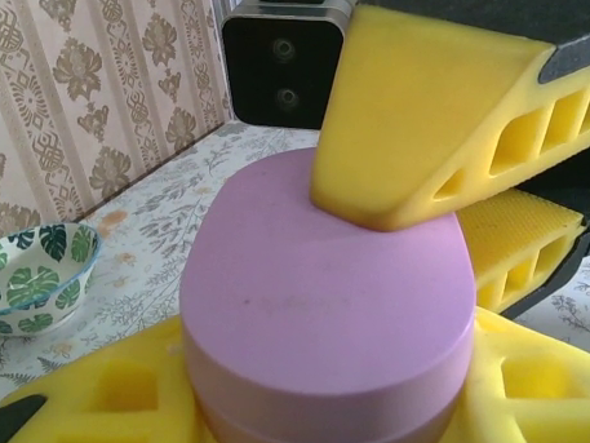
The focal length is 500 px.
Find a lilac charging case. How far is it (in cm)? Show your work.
Location: (328, 327)
Edge pixels: (181, 304), (474, 304)
Size in the image = 474 - 181 = 293 px
Physical size ≈ 3.5 cm
Distance = focal length · physical size / size in the image = 500 · 3.5 / 293 = 6.0 cm
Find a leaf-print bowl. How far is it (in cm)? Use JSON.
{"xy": [22, 284], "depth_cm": 45.2}
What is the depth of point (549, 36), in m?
0.072
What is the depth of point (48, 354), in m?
0.393
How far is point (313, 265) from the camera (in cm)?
6.5
